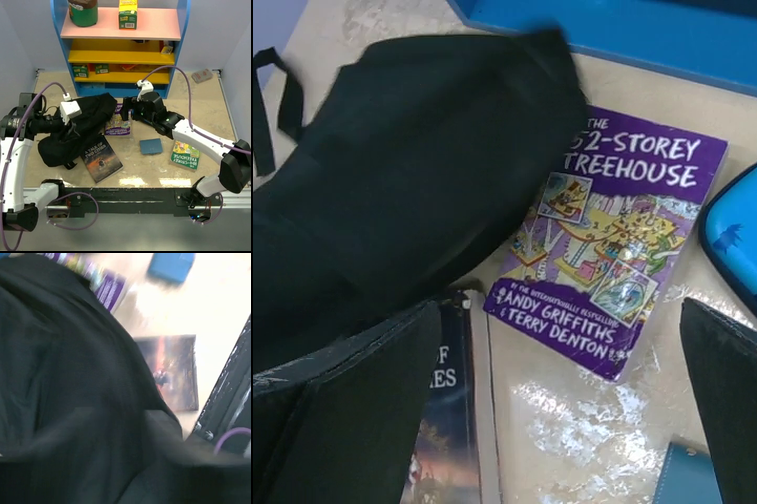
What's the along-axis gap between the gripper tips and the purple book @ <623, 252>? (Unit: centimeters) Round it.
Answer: About 12 cm along the axis.
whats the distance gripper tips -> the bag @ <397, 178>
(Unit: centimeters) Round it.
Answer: Looks like 17 cm.
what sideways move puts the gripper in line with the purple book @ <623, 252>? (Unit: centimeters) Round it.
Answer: Best guess: 5 cm to the right.
